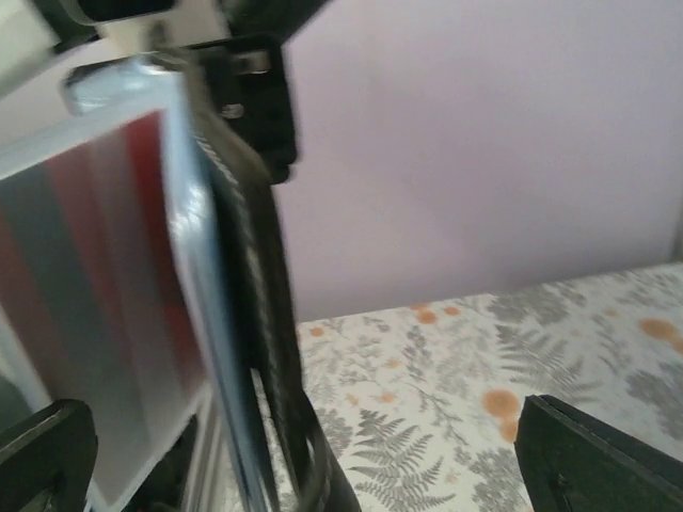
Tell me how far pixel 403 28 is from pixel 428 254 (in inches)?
12.74

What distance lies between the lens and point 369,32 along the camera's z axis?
0.55 m

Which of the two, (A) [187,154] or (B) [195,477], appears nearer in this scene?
(A) [187,154]

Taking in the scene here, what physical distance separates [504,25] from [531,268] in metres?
0.37

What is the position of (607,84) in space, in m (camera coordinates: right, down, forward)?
(0.337, -0.218, 0.612)

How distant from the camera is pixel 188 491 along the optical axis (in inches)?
19.59

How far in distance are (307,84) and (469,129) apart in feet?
0.73

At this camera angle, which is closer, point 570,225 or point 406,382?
point 406,382

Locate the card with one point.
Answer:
(92, 267)

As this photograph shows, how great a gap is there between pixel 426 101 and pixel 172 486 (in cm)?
55.5

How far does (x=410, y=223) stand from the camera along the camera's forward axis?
693 millimetres

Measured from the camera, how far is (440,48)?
0.57 m

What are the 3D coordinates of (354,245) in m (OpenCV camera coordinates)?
(0.019, -0.015, 0.706)

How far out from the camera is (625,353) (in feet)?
1.93

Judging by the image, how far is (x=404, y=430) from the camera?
0.54 meters

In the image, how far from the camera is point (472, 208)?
690mm

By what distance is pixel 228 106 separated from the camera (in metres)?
0.19

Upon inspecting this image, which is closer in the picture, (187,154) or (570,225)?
(187,154)
